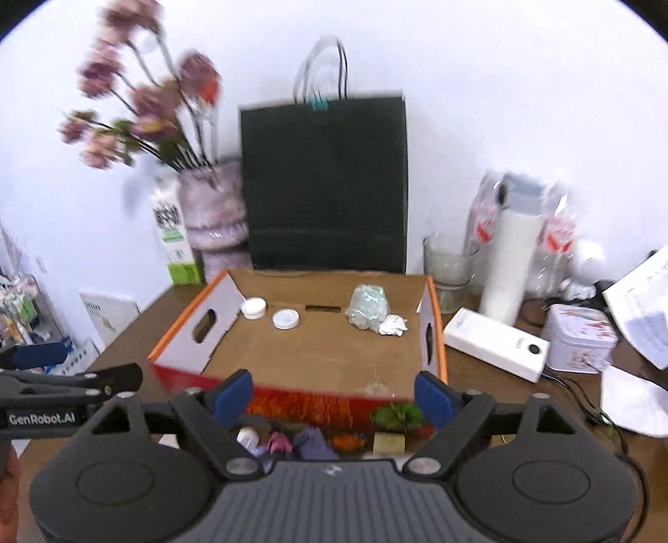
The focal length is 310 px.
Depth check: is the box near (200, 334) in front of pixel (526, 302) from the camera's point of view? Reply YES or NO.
YES.
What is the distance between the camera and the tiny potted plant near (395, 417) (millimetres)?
~281 mm.
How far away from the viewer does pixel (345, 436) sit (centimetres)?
~29.8 cm.
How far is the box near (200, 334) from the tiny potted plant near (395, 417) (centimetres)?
~29.2 cm.
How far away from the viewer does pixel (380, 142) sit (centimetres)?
~36.4 cm.
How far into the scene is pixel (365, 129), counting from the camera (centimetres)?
~36.3 cm.
